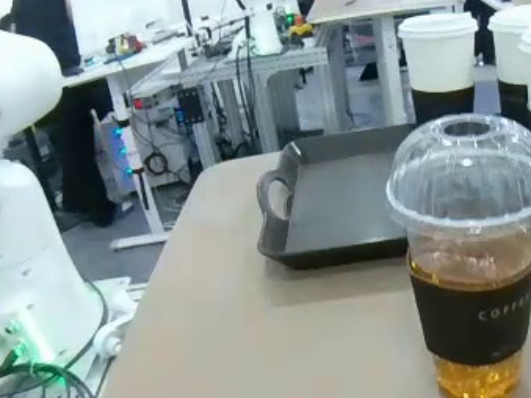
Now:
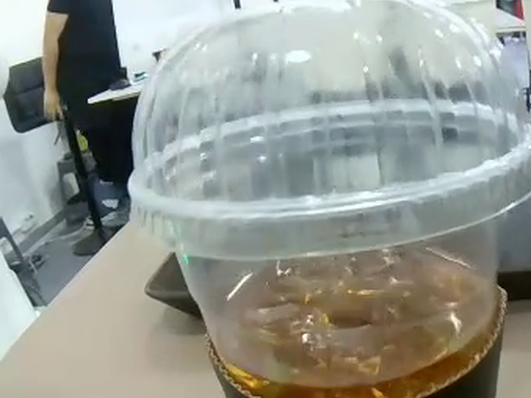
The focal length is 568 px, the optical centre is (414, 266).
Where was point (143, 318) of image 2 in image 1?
[248, 273]
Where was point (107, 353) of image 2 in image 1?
[232, 300]
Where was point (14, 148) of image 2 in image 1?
out of view
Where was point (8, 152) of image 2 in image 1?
out of view
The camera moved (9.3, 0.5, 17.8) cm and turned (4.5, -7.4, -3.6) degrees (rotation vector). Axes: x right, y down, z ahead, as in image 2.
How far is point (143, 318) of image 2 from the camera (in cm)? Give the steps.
Match in image 1: (248, 273)
Lens distortion: too large to triangulate
Estimated depth ≈ 35.3 cm
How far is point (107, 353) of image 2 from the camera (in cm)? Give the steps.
Match in image 1: (232, 300)
Lens distortion: too large to triangulate
Estimated depth ≈ 31.9 cm
